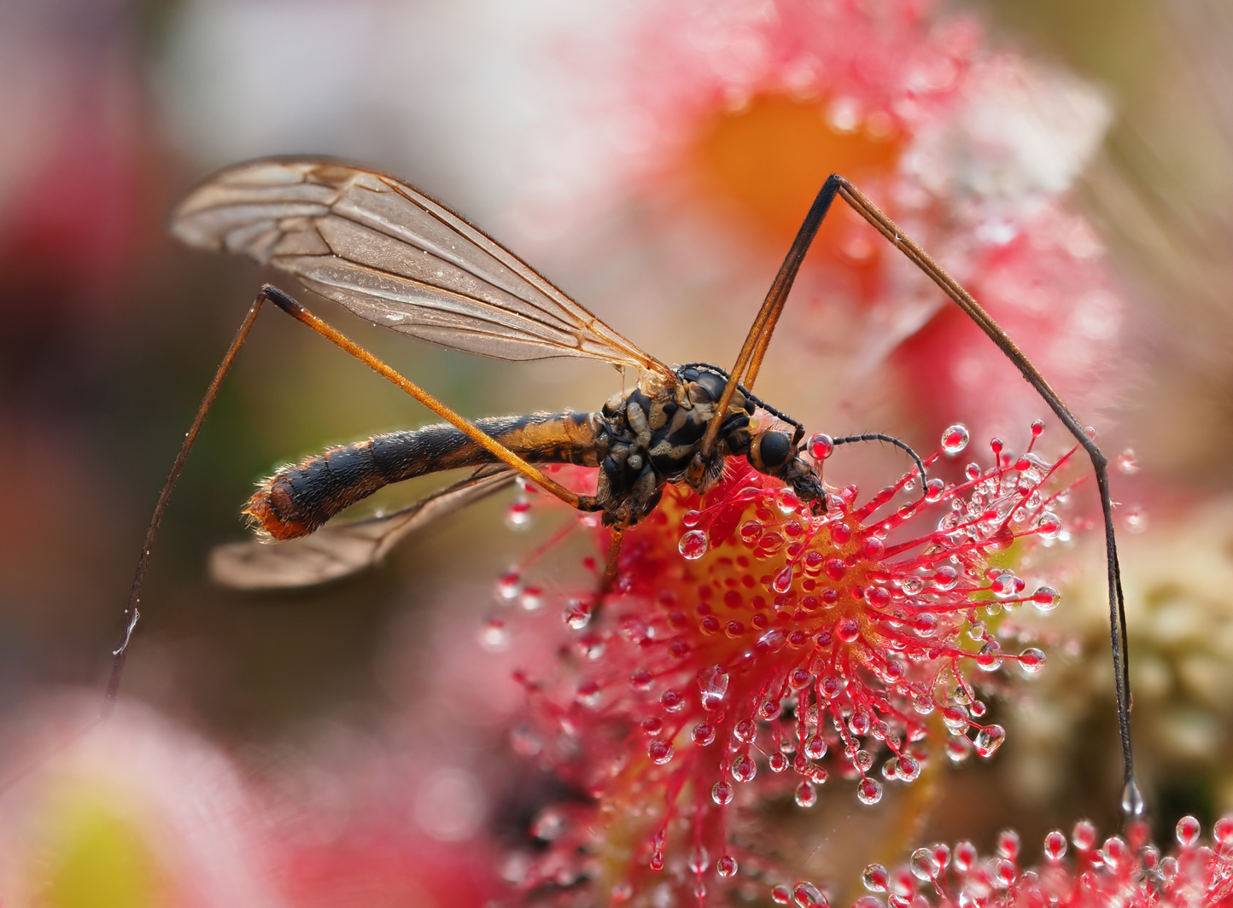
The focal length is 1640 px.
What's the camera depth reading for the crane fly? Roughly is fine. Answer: 34 mm.
